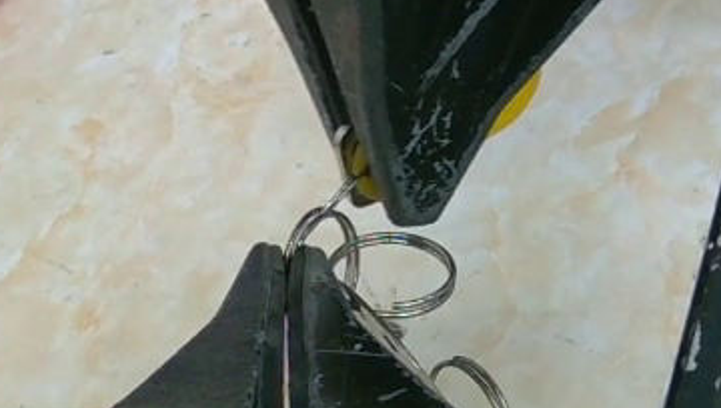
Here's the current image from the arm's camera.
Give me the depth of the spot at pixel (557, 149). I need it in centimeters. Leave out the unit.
33.1
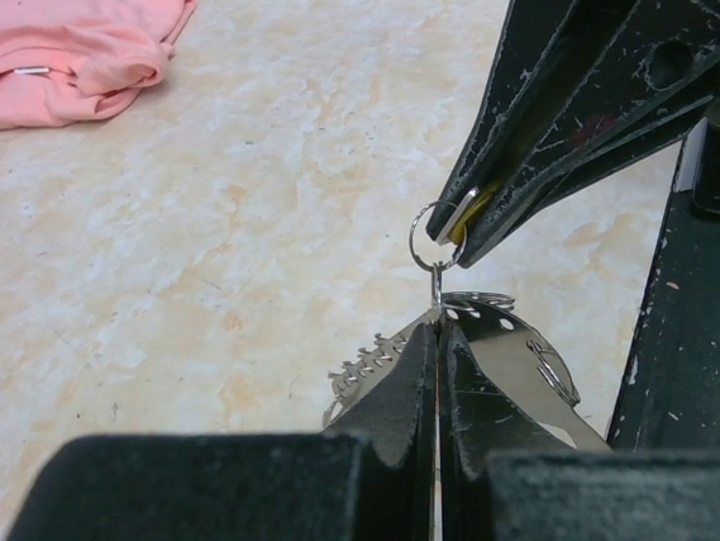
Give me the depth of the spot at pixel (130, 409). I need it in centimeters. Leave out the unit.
29.5
